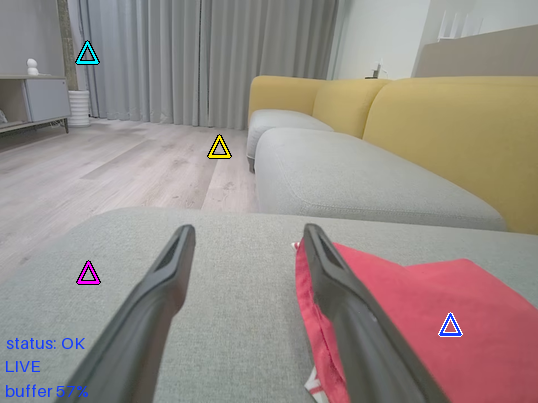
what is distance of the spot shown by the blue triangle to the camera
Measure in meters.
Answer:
Around 0.20 m.
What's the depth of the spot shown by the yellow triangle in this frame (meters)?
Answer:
Around 2.59 m.
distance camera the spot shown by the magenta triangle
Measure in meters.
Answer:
Around 0.27 m.
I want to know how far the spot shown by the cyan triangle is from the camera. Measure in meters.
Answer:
Around 3.08 m.
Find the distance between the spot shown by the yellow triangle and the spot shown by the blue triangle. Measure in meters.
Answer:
Around 2.54 m.
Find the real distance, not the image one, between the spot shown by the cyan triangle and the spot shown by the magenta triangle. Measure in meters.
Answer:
Around 3.90 m.
